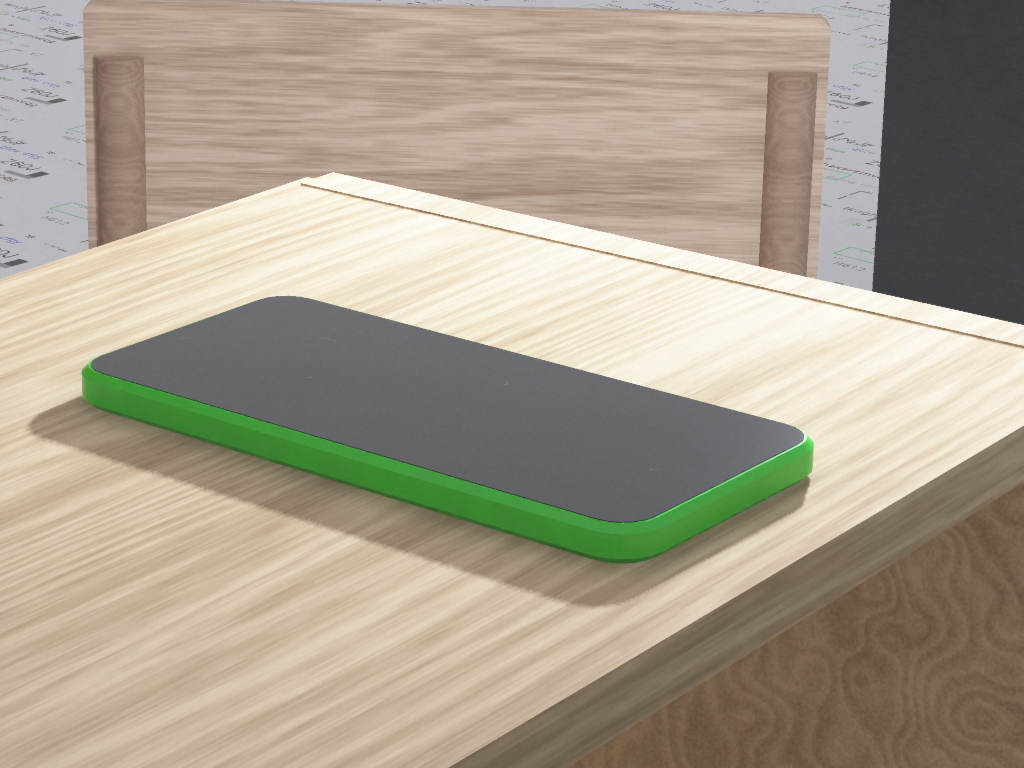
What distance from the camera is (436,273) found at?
0.76 meters

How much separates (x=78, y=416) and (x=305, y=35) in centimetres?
113.5

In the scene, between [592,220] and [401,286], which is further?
[592,220]

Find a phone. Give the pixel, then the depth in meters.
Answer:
[454,426], 0.635 meters

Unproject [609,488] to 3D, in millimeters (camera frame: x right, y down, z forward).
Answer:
(19, 20, 604)

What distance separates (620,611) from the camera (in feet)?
1.87

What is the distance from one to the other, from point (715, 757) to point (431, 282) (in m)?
0.15

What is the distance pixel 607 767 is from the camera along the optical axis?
32.26 inches

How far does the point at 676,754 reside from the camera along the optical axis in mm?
805

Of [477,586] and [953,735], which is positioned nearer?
[477,586]

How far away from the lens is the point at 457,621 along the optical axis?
564mm

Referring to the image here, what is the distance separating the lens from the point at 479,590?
0.58 metres

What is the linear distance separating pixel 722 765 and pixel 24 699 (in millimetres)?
303

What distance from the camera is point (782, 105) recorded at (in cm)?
177.4

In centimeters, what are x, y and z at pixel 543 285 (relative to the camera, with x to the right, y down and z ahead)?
(0.7, -2.3, 75.1)

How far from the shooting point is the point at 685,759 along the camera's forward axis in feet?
2.64

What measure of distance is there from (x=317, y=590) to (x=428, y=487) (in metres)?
0.04

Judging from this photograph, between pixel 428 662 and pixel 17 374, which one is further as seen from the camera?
pixel 17 374
